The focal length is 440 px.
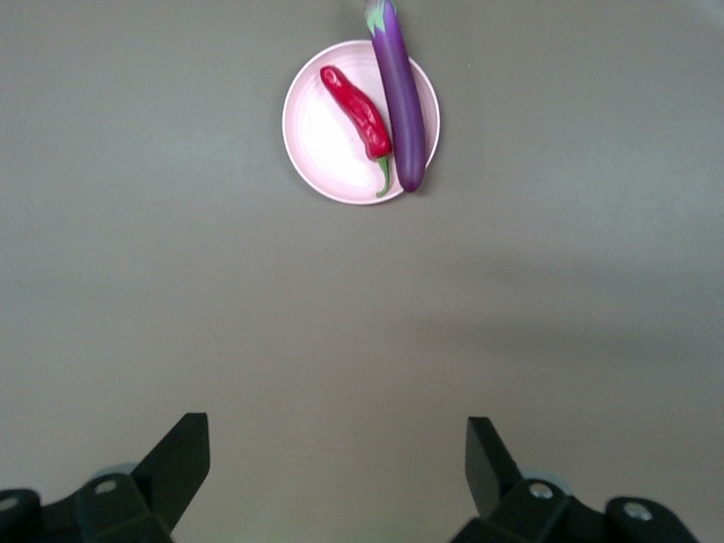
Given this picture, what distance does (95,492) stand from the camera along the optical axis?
0.336 feet

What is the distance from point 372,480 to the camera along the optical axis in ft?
2.114

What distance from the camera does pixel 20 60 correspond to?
57.2 centimetres

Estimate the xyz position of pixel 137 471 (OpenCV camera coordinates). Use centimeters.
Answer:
(-6.1, 5.2, 11.6)

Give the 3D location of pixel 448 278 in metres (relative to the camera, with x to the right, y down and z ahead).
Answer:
(0.113, 0.003, 0.597)

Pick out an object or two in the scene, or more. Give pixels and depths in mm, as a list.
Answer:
- pink plate [322, 148]: 572 mm

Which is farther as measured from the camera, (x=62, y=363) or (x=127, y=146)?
(x=62, y=363)

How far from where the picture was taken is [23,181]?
59.6cm

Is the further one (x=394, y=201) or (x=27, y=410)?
(x=27, y=410)

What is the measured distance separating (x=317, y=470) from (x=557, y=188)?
20.51 inches

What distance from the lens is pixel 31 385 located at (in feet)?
2.103

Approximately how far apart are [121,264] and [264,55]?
13.52 inches

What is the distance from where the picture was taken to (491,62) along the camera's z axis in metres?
0.555

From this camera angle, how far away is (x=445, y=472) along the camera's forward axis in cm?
63.8

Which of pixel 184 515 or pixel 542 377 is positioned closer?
pixel 542 377

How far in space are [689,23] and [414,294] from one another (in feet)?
1.575

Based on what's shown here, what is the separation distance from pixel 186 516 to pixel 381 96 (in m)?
0.674

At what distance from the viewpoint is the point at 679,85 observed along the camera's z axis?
551 mm
